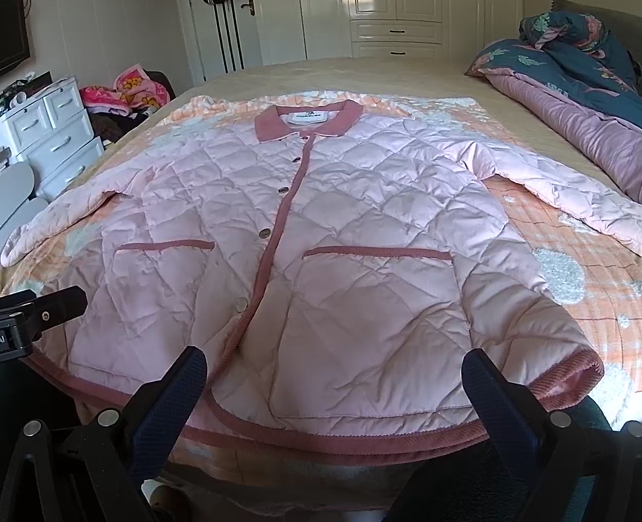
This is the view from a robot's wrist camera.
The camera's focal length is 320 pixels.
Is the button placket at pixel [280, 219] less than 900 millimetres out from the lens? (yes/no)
yes
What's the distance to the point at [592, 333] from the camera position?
216 millimetres
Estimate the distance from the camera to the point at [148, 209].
412 millimetres
